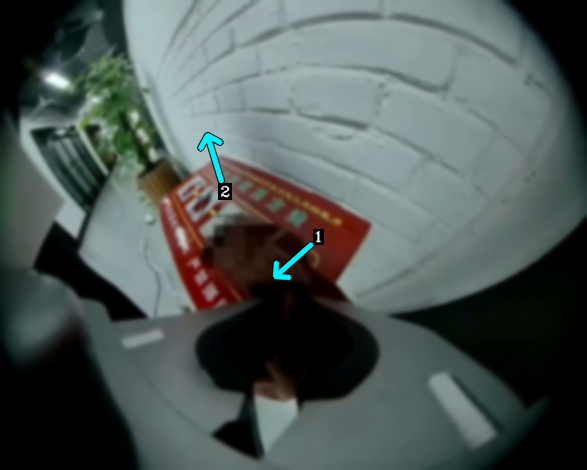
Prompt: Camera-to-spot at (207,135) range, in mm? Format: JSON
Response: {"value_mm": 378}

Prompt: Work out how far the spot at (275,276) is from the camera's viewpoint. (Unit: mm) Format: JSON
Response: {"value_mm": 100}

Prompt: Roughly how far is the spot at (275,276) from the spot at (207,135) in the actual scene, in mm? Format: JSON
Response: {"value_mm": 544}

